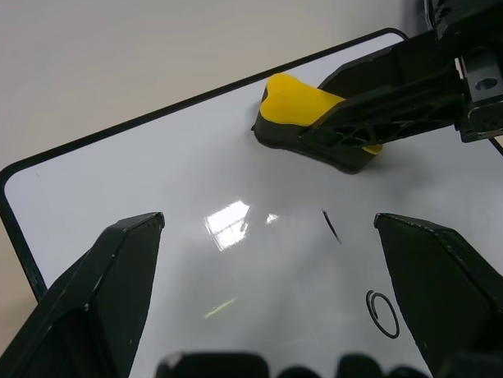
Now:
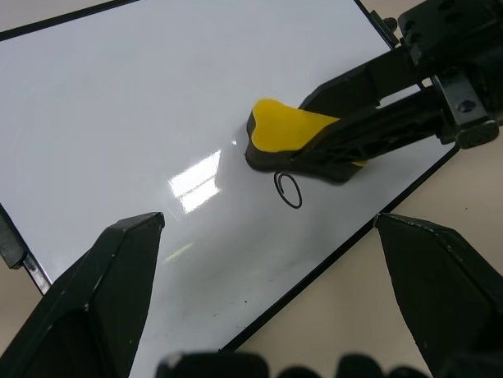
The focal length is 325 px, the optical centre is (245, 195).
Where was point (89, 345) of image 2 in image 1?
on the gripper
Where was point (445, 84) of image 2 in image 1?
moved
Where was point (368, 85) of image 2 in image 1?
moved
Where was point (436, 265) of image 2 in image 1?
on the gripper
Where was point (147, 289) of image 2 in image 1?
on the gripper
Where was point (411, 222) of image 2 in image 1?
on the gripper
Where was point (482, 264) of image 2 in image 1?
on the gripper
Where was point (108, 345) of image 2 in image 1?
on the gripper
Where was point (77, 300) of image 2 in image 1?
on the gripper
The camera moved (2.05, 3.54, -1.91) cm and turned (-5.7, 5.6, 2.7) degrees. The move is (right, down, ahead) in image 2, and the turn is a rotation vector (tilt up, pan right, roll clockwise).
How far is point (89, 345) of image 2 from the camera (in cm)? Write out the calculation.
Same point in image 1: it moves with the camera, so can't triangulate
Estimated depth ~ 6.2 cm
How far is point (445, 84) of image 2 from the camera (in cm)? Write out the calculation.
Same point in image 1: it moved, so can't triangulate
Estimated depth ~ 13.2 cm
